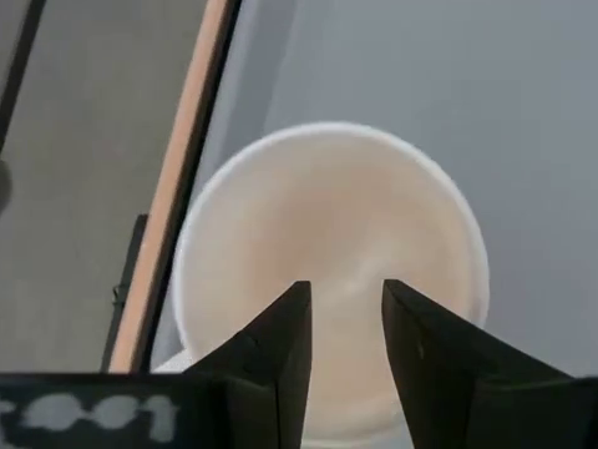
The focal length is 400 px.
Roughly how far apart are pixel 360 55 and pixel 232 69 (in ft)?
0.217

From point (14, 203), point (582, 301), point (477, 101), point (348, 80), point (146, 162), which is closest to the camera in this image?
point (582, 301)

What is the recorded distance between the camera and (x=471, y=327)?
0.075 metres

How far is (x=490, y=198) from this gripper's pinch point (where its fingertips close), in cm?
10.5

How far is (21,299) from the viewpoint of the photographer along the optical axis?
4.336 feet

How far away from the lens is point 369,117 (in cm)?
20.1

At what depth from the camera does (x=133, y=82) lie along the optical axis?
130.5 cm

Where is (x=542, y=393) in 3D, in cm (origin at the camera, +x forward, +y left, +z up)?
(4.3, -2.7, -1.9)

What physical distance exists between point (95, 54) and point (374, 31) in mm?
1444

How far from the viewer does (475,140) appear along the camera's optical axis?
18.5 centimetres

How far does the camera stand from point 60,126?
4.489ft

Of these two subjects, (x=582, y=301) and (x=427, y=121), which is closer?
(x=582, y=301)

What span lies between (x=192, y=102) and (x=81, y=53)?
1.450 m

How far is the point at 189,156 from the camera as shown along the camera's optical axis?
0.211 m

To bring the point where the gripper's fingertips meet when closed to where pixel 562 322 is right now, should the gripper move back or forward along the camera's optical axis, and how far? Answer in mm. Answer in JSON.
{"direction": "forward", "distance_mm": 54}

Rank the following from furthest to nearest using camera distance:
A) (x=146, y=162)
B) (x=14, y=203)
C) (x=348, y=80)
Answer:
(x=14, y=203)
(x=146, y=162)
(x=348, y=80)

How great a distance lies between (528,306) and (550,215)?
0.133ft

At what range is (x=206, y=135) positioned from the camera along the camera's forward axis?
20.7cm

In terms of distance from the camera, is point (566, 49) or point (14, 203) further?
point (14, 203)

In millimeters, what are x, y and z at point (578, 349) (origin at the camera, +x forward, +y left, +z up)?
(160, -115, -52)

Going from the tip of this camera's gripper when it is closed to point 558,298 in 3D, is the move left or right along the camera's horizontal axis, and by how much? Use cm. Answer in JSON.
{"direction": "right", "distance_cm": 9.6}

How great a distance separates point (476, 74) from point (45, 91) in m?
1.597

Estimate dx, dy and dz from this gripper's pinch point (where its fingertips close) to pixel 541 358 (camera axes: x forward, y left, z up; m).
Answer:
(0.055, -0.088, -0.036)

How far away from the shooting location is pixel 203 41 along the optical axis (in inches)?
8.65

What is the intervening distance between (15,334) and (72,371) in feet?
0.832

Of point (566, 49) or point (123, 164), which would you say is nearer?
point (566, 49)

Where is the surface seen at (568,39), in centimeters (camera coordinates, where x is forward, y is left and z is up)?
(17.9, -12.3, 8.5)
